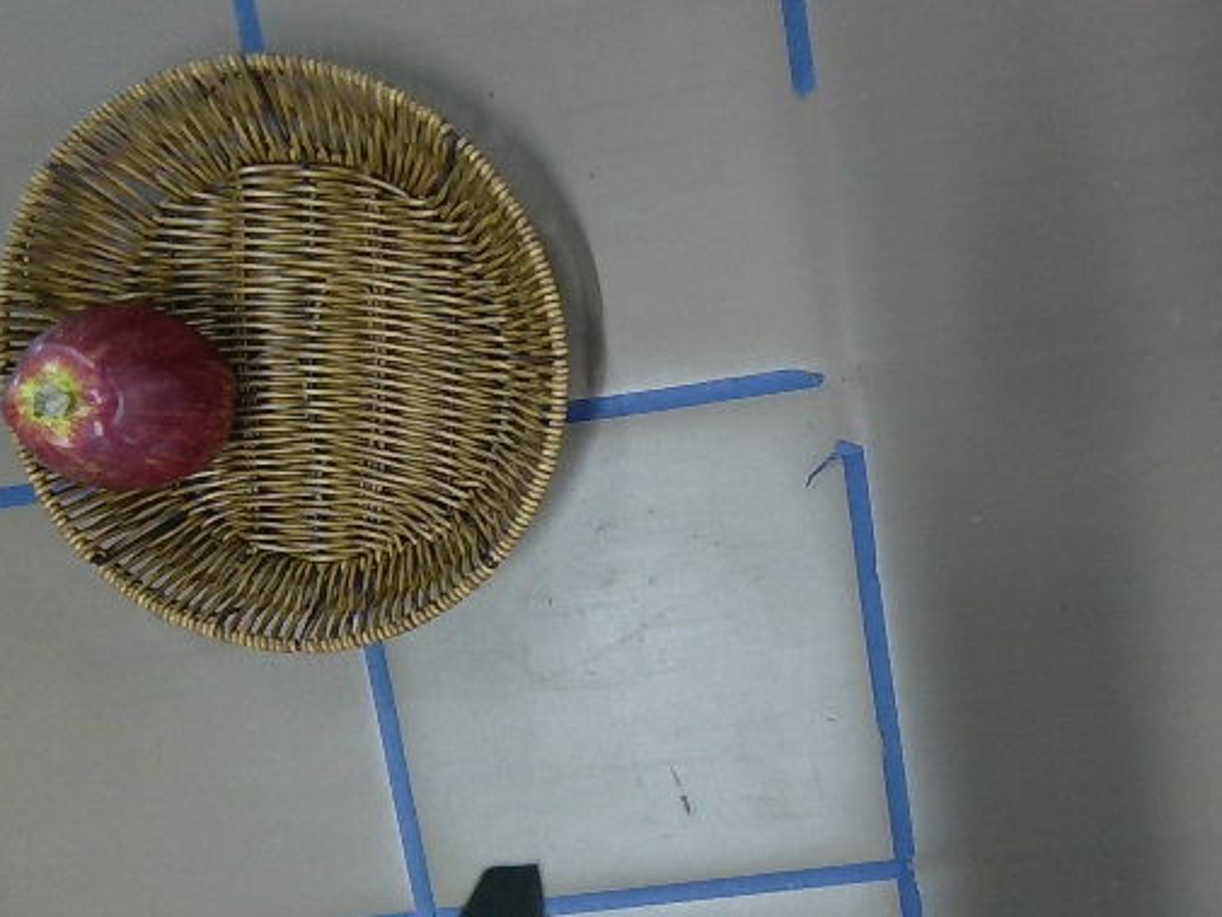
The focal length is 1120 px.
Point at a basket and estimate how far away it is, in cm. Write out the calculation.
Position in the image: (354, 385)
Edges: (206, 61), (363, 645)
Size in the image = √((363 − 206)² + (645 − 61)²) = 605 px
Physical size ≈ 25.0 cm
Depth = focal length × physical size ÷ size in the image = 1120 × 25.0 ÷ 605 = 46.3 cm
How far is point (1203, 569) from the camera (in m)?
0.501
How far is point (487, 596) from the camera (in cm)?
51.7
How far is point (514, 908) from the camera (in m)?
0.136
